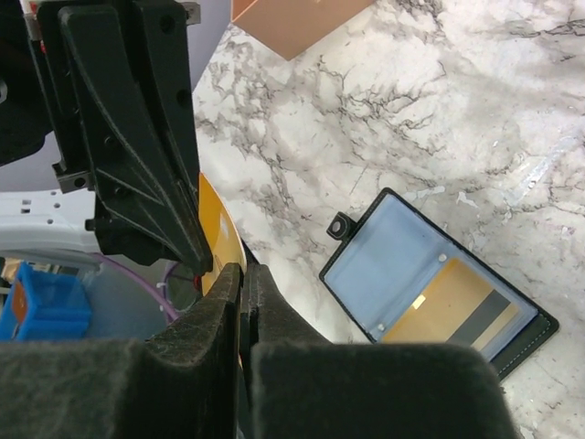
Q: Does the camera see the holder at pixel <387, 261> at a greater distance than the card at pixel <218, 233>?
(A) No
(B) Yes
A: B
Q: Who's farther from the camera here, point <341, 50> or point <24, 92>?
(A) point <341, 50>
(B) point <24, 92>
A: A
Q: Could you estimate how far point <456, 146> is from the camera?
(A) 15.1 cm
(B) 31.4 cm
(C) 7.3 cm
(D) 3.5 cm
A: B
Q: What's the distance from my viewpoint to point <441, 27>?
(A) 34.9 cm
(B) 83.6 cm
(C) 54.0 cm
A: A
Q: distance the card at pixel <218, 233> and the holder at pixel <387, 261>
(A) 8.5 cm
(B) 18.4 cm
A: B
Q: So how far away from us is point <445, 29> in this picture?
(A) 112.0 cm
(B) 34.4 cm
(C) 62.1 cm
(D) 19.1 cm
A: B
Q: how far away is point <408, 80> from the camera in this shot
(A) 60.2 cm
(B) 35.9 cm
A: B
